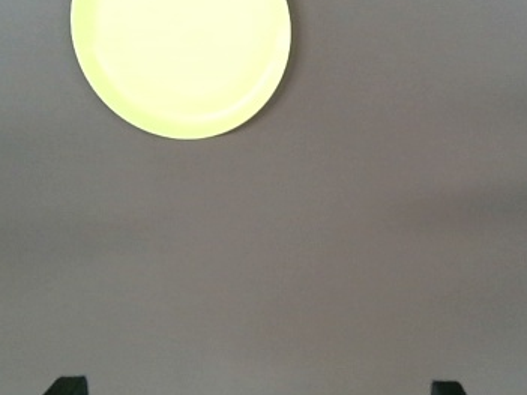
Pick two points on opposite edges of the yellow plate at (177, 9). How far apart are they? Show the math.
Real size ~ 18.5 cm
Edges: (71, 25), (290, 25)
Size in pixels = 290 - 71 = 219 px
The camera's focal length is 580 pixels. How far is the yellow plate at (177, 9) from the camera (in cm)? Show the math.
Depth = focal length * real size / size in pixels = 580 * 18.5 / 219 = 49.0 cm
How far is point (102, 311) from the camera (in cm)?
59.1
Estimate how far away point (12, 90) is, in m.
0.52
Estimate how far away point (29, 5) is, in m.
0.50
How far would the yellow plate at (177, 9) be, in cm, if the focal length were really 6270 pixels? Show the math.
Depth = focal length * real size / size in pixels = 6270 * 18.5 / 219 = 529.7 cm
